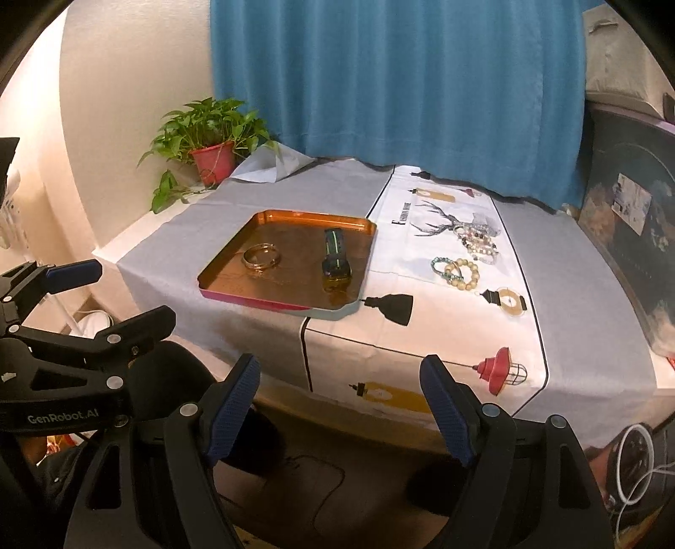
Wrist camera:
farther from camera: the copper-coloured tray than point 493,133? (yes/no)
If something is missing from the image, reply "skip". no
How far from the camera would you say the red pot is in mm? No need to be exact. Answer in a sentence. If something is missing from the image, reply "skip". The red pot sits 652 mm from the camera.
